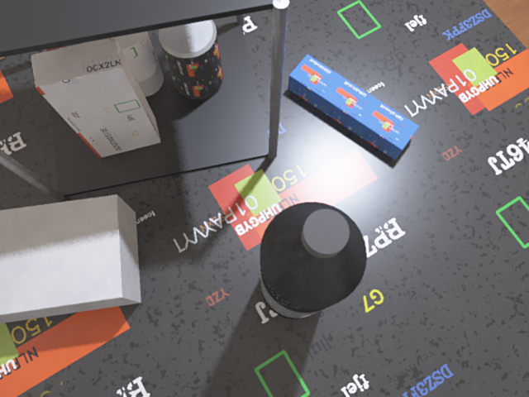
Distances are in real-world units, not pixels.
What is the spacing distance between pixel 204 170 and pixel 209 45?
0.557 ft

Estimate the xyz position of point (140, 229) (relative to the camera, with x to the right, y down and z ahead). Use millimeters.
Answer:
(-170, 42, 609)

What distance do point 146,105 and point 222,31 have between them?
0.197m

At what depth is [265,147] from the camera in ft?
2.095

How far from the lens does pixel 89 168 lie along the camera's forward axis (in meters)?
0.628

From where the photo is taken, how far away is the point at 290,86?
66.3 centimetres

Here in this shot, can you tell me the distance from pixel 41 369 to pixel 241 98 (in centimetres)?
44.8

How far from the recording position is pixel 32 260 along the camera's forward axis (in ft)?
1.682

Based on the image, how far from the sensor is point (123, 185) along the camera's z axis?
0.628m

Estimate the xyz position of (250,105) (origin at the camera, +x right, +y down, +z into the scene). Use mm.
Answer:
(-20, -137, 659)

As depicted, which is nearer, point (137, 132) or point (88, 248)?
point (88, 248)

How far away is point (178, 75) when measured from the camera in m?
0.605

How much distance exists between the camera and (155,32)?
70.3 centimetres

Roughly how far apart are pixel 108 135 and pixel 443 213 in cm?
46.4

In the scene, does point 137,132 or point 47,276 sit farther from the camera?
point 137,132

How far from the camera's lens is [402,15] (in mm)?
715

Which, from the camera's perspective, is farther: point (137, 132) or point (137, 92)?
point (137, 132)

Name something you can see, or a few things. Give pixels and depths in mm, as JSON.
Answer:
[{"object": "box", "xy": [97, 95], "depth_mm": 495}]
